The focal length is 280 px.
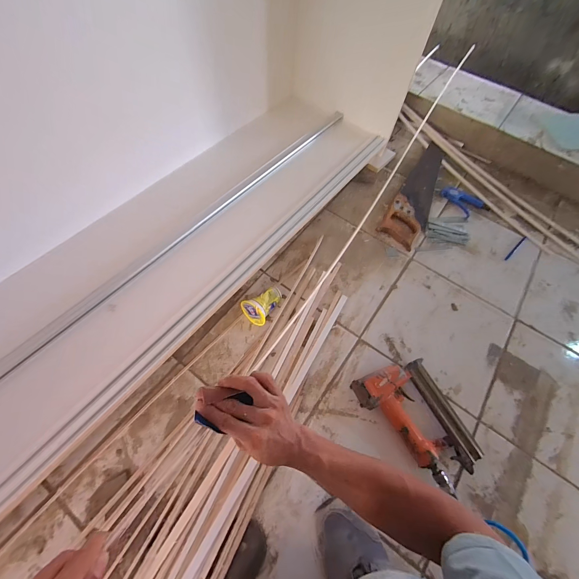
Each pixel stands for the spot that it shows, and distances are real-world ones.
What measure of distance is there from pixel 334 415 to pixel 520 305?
0.60 m

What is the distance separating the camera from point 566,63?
68.61 inches

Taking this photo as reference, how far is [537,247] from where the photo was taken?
834 millimetres

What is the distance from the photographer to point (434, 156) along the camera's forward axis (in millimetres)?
983

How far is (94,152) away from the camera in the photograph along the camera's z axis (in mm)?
657

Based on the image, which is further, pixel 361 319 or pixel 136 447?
pixel 361 319

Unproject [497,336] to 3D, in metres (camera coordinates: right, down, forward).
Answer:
(0.520, 0.117, 0.692)

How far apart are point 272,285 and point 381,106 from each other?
0.69 meters

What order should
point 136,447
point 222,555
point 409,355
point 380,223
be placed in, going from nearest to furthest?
point 222,555 < point 136,447 < point 409,355 < point 380,223

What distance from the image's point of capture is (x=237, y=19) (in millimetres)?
698

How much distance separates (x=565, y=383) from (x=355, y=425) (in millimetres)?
506

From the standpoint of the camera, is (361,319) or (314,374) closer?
(314,374)

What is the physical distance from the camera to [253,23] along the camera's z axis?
2.386ft

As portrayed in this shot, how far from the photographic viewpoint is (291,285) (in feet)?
2.36

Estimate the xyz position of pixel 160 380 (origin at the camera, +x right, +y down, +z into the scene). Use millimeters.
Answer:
(-283, 198, 606)

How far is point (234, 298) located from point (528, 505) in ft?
2.42

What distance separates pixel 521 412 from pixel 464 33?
2.50m

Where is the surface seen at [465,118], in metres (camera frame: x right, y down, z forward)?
(0.623, -0.605, 0.979)

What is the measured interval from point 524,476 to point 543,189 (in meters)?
0.98

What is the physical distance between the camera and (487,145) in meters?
1.02

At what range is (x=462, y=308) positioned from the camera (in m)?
0.73

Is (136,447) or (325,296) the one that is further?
(325,296)

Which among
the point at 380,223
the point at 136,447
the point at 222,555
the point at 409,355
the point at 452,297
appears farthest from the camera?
the point at 380,223
